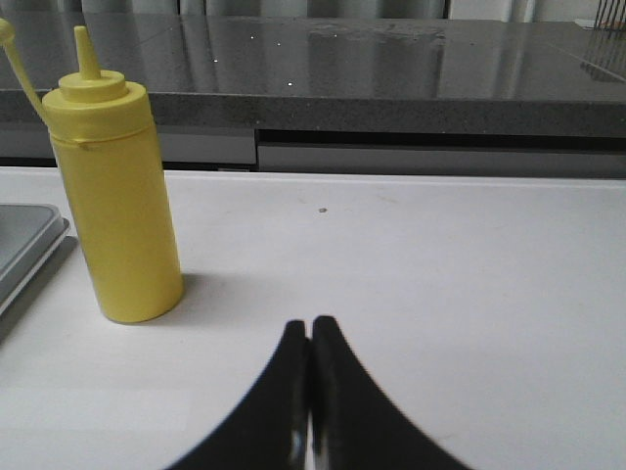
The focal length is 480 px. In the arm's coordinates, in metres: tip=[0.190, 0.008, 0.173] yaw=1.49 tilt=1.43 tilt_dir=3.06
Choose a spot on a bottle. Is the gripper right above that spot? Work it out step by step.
Bottle: at (117, 215)
Going straight down, the gripper lands: below the image
Error right in the image ≈ -0.126 m
Error up in the image ≈ 0.183 m
Image right, in the arm's axes = (cos(yaw), sin(yaw)) = (cos(1.49), sin(1.49)) = (0.081, 0.997)
Image up, in the arm's axes = (-sin(yaw), cos(yaw)) = (-0.997, 0.081)
Move = error right · image right + error up · image up = -0.126 · (0.081, 0.997) + 0.183 · (-0.997, 0.081) = (-0.193, -0.111) m
Goal = tip + move = (0.190, 0.008) + (-0.193, -0.111) = (-0.003, -0.103) m
Length of the move = √((-0.193)² + (-0.111)²) = 0.223 m
Lined up (within 0.02 m)? 0.223 ≥ 0.02, so no
